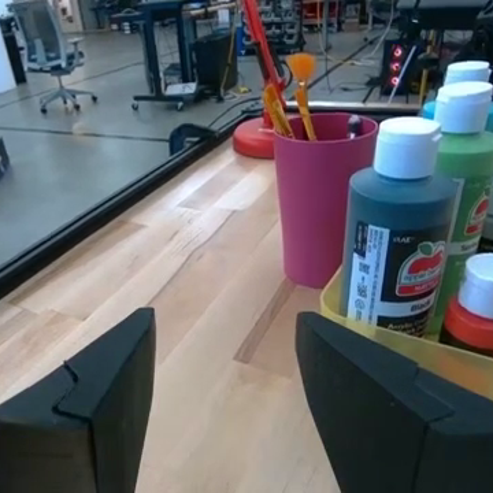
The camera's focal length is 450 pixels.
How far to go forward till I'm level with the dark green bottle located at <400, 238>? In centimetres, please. about 10.3 cm
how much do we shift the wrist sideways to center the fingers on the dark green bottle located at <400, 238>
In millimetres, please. right by 91 mm
